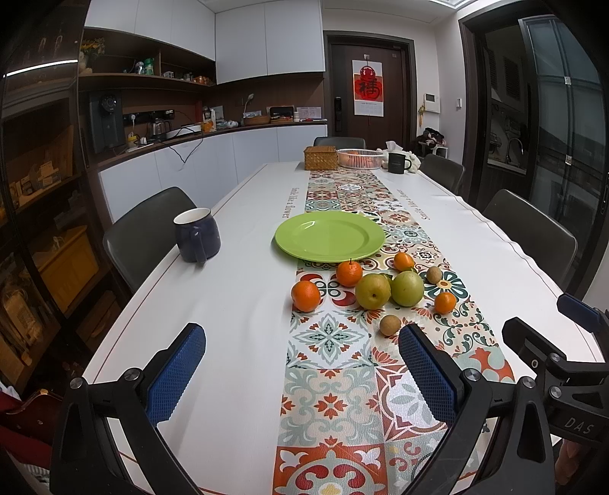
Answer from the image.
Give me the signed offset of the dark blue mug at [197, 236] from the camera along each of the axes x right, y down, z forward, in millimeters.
[-187, -41, 390]
